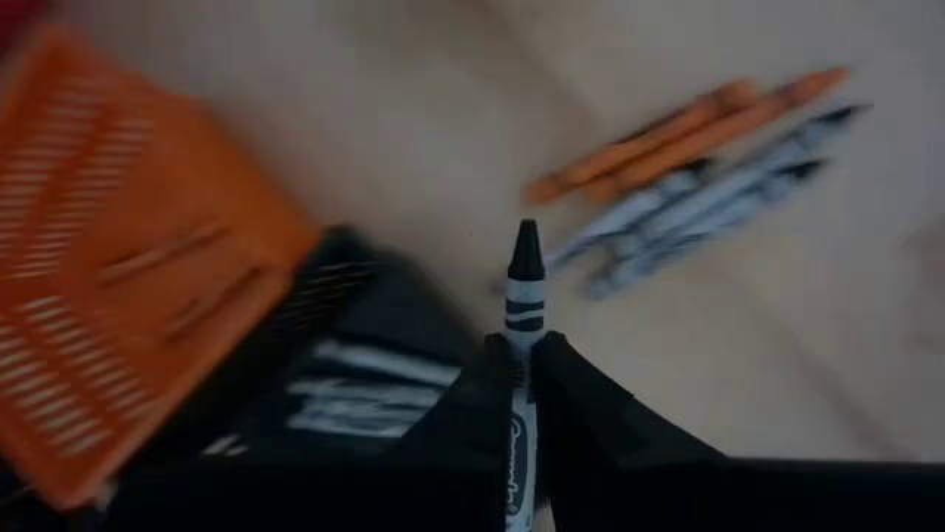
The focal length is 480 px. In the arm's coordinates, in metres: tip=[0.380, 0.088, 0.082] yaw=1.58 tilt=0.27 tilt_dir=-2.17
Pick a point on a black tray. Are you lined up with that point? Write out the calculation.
Black tray: at (355, 376)
Where the gripper would land: (552, 273)
Gap right in the image: about -0.083 m
Gap up in the image: about -0.048 m
Image right, in the arm's axes = (cos(yaw), sin(yaw)) = (cos(1.58), sin(1.58)) = (-0.009, 1.000)
Image up, in the arm's axes = (-sin(yaw), cos(yaw)) = (-1.000, -0.009)
Move = gap right * image right + gap up * image up = -0.083 * (-0.009, 1.000) + (-0.048) * (-1.000, -0.009) = (0.049, -0.083) m
Target = tip + move = (0.380, 0.088) + (0.049, -0.083) = (0.429, 0.005) m
Distance to move = sqrt(0.049^2 + (-0.083)^2) = 0.096 m
Lined up (within 0.02 m)? 0.096 >= 0.02, so no
